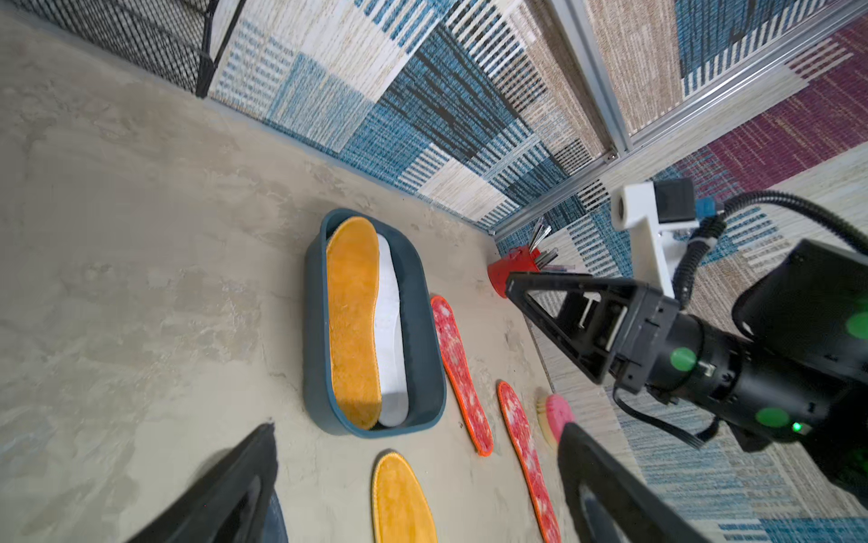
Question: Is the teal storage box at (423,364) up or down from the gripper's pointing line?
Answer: The gripper should go down.

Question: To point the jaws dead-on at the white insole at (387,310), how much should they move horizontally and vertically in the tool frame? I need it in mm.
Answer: The gripper should go 45 mm to the left and 154 mm down.

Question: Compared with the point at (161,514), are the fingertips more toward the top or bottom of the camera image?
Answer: The fingertips are nearer the top of the camera image than the point at (161,514).

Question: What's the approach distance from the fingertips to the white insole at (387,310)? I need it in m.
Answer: 0.284 m.

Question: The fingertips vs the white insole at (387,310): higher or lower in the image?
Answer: The fingertips are lower in the image.

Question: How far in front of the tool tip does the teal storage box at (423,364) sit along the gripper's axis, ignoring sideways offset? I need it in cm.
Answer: Estimated 22.9 cm.

